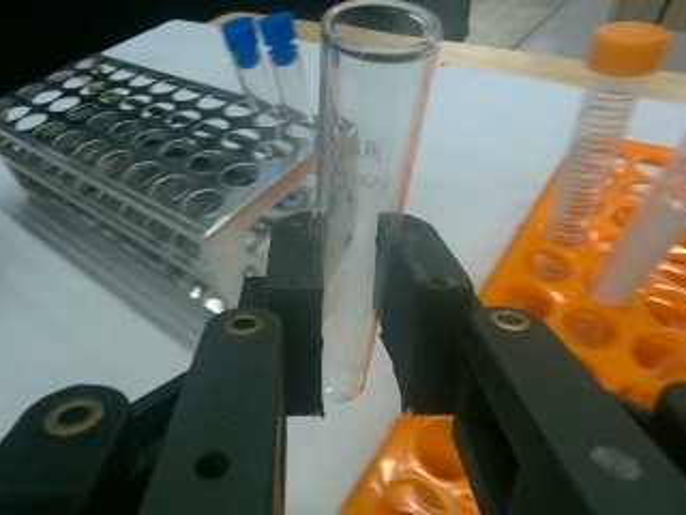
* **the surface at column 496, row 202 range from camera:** 0.300 m
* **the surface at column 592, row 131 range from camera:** 0.169 m
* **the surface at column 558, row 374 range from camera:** 0.064 m
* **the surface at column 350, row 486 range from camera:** 0.184 m
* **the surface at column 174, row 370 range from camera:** 0.227 m
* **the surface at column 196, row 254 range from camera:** 0.208 m
